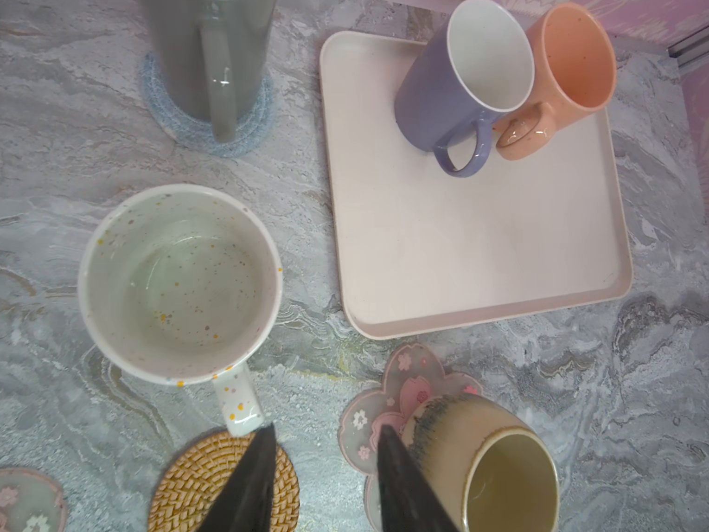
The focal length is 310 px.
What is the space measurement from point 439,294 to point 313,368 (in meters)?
0.14

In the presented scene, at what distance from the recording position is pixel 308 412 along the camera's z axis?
261 mm

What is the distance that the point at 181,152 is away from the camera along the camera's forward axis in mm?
241

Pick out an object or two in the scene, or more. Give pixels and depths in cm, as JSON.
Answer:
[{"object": "light-blue coaster", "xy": [252, 135], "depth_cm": 25.8}, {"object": "flower coaster", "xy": [396, 390], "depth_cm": 29.1}, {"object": "dark grey cup", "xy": [208, 54], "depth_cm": 15.3}, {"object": "speckled white cup", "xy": [178, 279], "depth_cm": 21.8}]

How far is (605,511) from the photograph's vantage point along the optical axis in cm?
37.8

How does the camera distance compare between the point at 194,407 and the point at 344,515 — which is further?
the point at 344,515

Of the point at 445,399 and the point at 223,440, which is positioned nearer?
the point at 223,440

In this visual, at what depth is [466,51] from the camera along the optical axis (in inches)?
11.12

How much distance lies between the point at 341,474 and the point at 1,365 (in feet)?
0.84

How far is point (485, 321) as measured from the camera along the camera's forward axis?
320mm

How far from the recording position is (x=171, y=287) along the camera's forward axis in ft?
0.71

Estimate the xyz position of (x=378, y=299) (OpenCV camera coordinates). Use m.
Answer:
(0.021, 0.029, 0.292)

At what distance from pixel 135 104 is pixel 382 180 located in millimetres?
217

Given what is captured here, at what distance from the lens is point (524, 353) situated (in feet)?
1.17

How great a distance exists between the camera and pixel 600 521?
37.4cm

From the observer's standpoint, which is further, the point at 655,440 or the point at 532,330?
the point at 655,440

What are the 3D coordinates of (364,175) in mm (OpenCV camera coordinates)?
(8, -80, 298)
